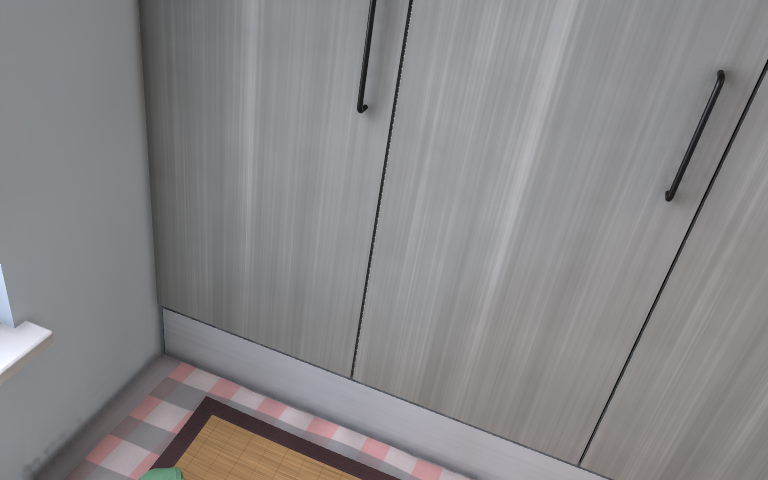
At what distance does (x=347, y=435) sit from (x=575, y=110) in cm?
94.2

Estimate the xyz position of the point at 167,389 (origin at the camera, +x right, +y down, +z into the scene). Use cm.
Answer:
(-52.8, 36.4, 163.3)

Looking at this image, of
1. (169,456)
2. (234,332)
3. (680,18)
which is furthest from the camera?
(234,332)

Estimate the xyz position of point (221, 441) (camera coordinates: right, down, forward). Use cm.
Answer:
(-37.0, 45.8, 152.4)

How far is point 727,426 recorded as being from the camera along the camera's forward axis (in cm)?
124.1

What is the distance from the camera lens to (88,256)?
1.349 m

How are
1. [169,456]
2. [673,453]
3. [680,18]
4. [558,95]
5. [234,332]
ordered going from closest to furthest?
[680,18] → [558,95] → [673,453] → [169,456] → [234,332]

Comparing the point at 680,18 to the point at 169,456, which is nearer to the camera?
the point at 680,18

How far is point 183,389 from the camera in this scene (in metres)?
1.640

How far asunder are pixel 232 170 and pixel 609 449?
0.956 metres

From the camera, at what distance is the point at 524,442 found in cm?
144.1

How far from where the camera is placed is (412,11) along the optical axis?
107.4 centimetres

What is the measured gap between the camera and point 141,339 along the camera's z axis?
5.387 ft

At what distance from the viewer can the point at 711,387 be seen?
47.76 inches

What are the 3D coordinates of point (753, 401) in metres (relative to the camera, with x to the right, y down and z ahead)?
(0.660, 0.288, 1.197)

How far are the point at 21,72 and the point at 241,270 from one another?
60.6 centimetres

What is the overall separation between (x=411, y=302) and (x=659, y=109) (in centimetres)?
59.9

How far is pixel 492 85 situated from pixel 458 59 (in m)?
0.069

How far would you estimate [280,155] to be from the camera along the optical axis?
1303 millimetres

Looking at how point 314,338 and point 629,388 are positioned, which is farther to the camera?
point 314,338

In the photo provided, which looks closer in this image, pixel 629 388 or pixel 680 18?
pixel 680 18

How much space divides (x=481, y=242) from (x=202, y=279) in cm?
68.3

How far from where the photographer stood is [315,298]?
1454 millimetres
